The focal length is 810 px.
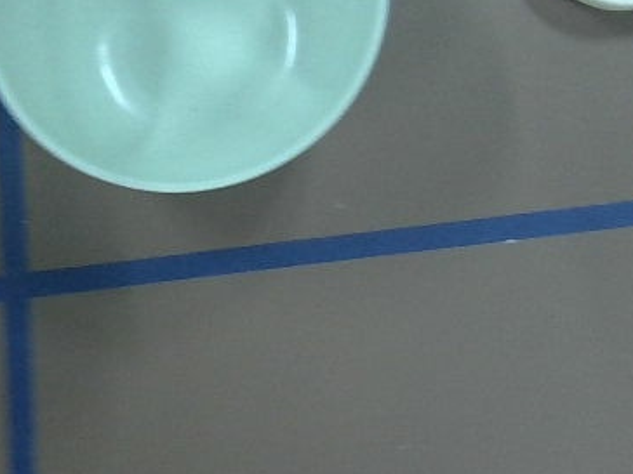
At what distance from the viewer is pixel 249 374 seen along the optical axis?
304 millimetres

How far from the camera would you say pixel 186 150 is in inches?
11.49

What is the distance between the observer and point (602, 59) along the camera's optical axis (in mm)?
330

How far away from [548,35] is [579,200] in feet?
0.22

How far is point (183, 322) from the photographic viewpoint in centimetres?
30.4

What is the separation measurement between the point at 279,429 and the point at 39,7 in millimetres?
176

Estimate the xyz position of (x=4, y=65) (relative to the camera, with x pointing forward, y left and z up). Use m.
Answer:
(0.261, 0.103, 0.057)

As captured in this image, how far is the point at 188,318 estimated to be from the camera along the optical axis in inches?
11.96

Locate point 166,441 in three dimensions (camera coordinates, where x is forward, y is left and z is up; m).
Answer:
(0.297, 0.056, -0.076)

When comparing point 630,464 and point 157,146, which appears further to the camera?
point 630,464

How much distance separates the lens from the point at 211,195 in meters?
0.31

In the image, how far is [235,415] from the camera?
302mm

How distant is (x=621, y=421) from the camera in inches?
12.40

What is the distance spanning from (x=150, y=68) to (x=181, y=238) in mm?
65

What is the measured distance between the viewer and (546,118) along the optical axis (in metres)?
0.33

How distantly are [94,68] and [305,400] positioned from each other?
0.15 m

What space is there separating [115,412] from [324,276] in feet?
0.31

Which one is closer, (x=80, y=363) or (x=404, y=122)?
(x=80, y=363)

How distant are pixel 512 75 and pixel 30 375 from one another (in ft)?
0.72

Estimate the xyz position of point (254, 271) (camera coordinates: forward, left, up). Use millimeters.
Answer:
(308, 24, -13)
